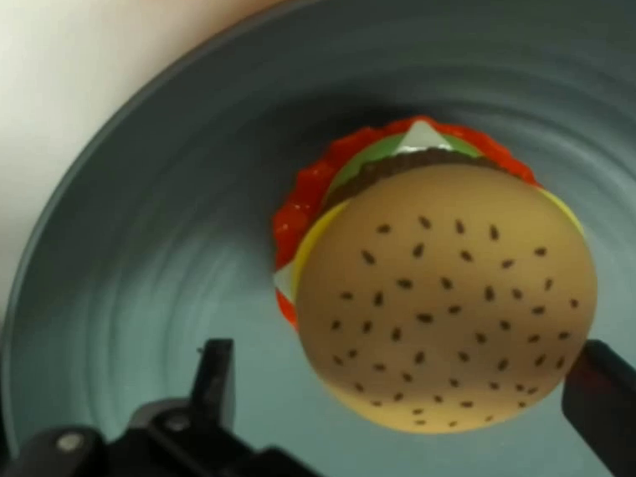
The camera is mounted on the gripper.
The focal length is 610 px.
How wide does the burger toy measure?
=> 2.5 in.
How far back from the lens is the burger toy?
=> 4.9 in.
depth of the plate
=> 7.3 in.
